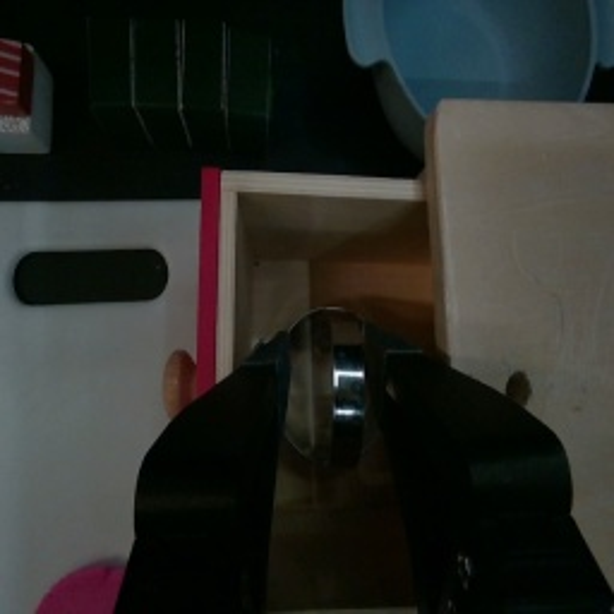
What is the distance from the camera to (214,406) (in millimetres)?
91

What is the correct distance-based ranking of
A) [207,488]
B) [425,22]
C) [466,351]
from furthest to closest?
[425,22] > [466,351] > [207,488]

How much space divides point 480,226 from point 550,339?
1.29 inches

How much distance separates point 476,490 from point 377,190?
73mm

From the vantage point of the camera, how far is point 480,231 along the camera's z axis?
111 millimetres

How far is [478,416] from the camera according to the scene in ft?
0.266

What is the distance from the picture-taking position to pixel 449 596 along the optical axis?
0.082 meters

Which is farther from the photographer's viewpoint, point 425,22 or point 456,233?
point 425,22

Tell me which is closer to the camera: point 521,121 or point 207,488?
point 207,488

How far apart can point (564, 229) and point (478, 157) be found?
0.032 meters

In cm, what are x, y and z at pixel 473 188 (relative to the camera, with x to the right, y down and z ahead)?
(5.0, -2.7, 11.2)

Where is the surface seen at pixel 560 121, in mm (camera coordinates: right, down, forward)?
(79, -44, 116)

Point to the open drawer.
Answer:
[212, 289]

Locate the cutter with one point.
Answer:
(334,389)

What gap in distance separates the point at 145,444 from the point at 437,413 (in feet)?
0.502

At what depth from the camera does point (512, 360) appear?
10.9 cm

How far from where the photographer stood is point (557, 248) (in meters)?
0.113

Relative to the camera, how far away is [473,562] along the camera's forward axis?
70 millimetres

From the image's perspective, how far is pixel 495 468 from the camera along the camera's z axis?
71 millimetres
